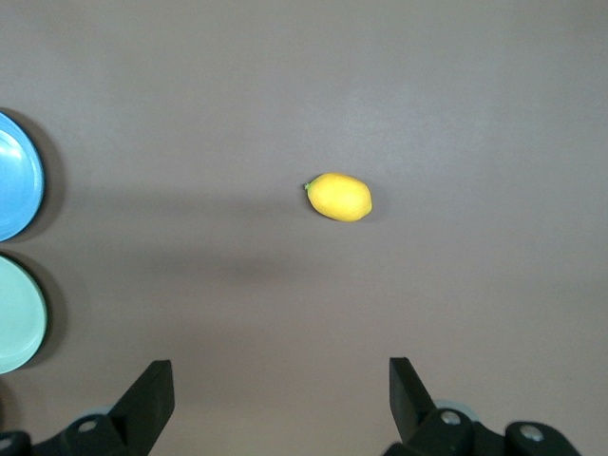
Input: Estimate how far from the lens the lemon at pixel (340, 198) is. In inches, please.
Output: The camera is 18.8 inches from the lemon at pixel (340, 198).
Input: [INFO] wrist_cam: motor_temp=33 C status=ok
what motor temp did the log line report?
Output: The log line reported a motor temp of 33 C.
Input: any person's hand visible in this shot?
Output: No, none visible.
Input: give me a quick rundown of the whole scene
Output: A yellow lemon sits alone on a plain grey surface, a bit above and right of centre. Two round plate-like items, one blue and one pale green, are cut off by the left edge. Black gripper fingers poke in from the bottom left and bottom right.
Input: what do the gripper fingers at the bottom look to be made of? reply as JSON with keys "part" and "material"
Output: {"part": "gripper fingers", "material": "black plastic or coated metal, with metal screws"}
